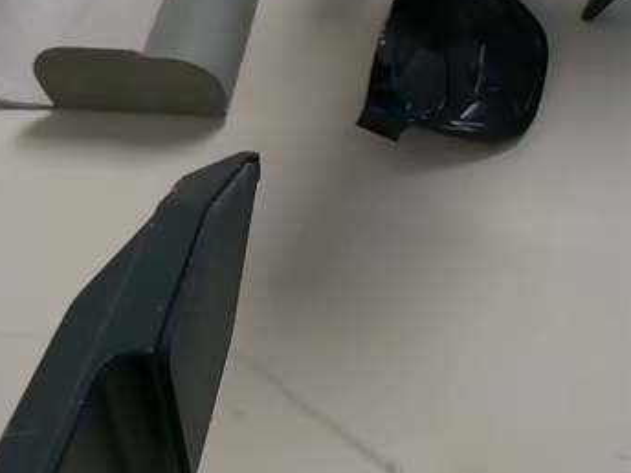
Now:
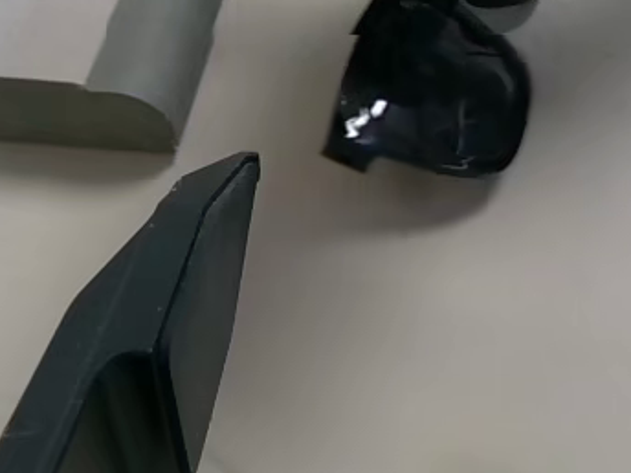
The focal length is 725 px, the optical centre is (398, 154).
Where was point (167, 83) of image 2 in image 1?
[219, 49]
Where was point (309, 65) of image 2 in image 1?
[349, 32]
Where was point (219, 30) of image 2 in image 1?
[262, 2]
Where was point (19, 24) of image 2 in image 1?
[75, 1]
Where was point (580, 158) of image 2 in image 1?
[609, 114]
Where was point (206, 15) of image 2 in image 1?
out of view
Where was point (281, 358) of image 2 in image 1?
[335, 300]
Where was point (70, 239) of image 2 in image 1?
[135, 196]
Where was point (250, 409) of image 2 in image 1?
[309, 346]
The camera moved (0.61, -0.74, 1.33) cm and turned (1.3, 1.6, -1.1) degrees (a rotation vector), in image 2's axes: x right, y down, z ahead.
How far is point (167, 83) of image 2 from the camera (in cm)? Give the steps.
In image 1: (219, 49)
Lens distortion: small
Without the rotation = (219, 49) rotated by (-1.3, -1.6, 1.1) degrees = (200, 61)
Disparity in x = 200 - 167 = 33 px
Pixels from centre = 200 - 398 = -198 px
Depth = (focal length * move right - pixels from centre * move ahead) / disparity = (725 * 0.61 - (-198) * 1.33) / 33 = (442.25 - (-263.34)) / 33 = 705.59 / 33 = 21.4 cm
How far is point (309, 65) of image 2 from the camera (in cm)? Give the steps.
In image 1: (349, 32)
Lens distortion: small
Without the rotation = (349, 32) rotated by (-1.3, -1.6, 1.1) degrees = (331, 47)
Disparity in x = 331 - 309 = 22 px
Pixels from centre = 331 - 398 = -67 px
Depth = (focal length * move right - pixels from centre * move ahead) / disparity = (725 * 0.61 - (-67) * 1.33) / 22 = (442.25 - (-89.11)) / 22 = 531.36 / 22 = 24.2 cm
